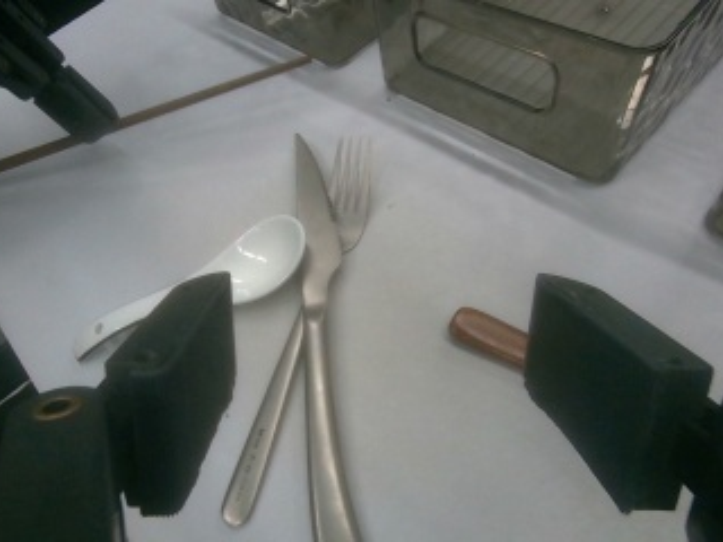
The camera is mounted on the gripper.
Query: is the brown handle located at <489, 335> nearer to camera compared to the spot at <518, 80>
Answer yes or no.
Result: yes
